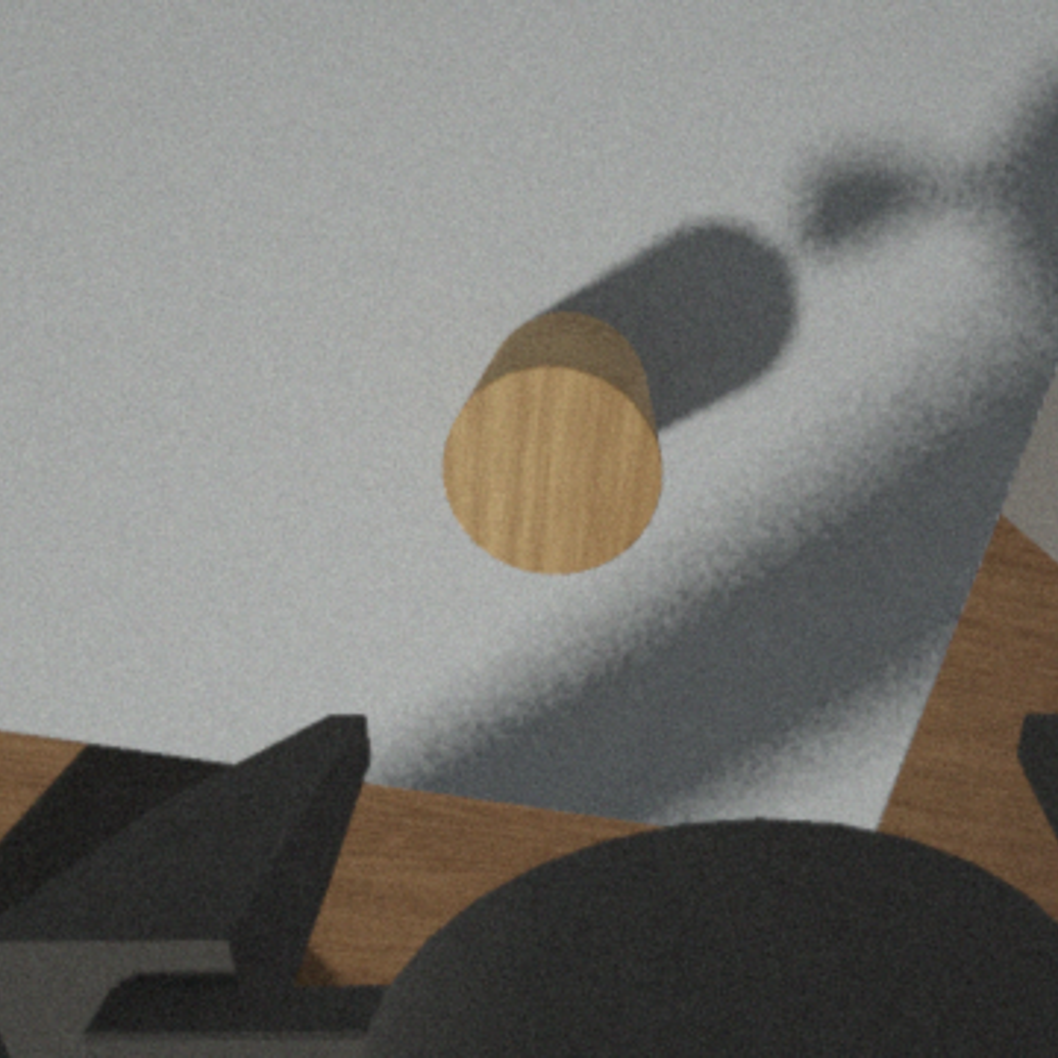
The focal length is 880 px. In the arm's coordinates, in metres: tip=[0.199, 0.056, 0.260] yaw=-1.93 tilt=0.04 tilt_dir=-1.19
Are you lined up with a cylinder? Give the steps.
Cylinder: pixel (556, 448)
Spot straight below the gripper: (645, 423)
Gap right in the picture ≈ -0.026 m
Gap up in the picture ≈ 0.017 m (as if seen from straight overhead; perspective puts the point's pixel below the landing spot)
Picture right, in the arm's axes = (cos(yaw), sin(yaw)) = (cos(-1.93), sin(-1.93)) = (-0.352, -0.936)
Picture up, in the arm's axes = (-sin(yaw), cos(yaw)) = (0.936, -0.352)
Move = gap right * picture right + gap up * picture up = -0.026 * (-0.352, -0.936) + 0.017 * (0.936, -0.352) = (0.025, 0.018) m
New position = tip + move = (0.199, 0.056) + (0.025, 0.018) = (0.224, 0.074) m
Length of the move = sqrt(0.025^2 + 0.018^2) = 0.031 m
Lined up (within 0.02 m)? 0.031 >= 0.02, so no
